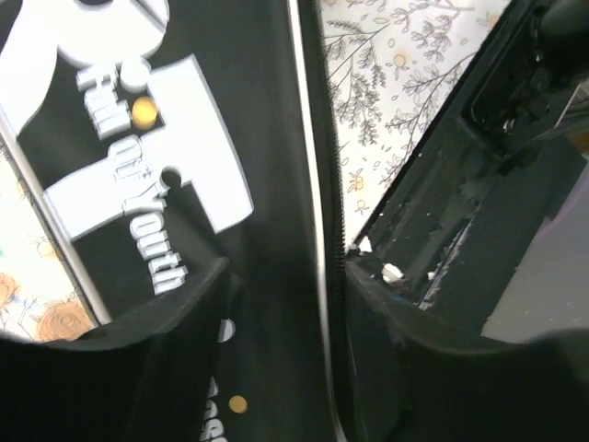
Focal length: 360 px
### Which sits in front relative to the camera, the spot at 382,137 or the spot at 584,135?
spot at 382,137

### Estimate the distance that separates the spot at 19,239 and the spot at 382,137. I need it in centimeters. Number only.
23.3

### Distance, the spot at 514,339 to the spot at 573,190? I need it in centimeters. Number only.
13.3

### Taking 29cm as the threshold, is the spot at 19,239 beyond it from the camera? Write 1 for yes and 0 for no.
0

### what depth is the spot at 573,190 at
I need it in centimeters. Number only.
29.3

### Can you tell how far the spot at 365,331 is from the camera? I need it in centimeters. Number only.
10.9

### Determine whether the spot at 514,339 is positioned farther from the camera than the spot at 15,122. Write 1 for yes and 0 for no.
1

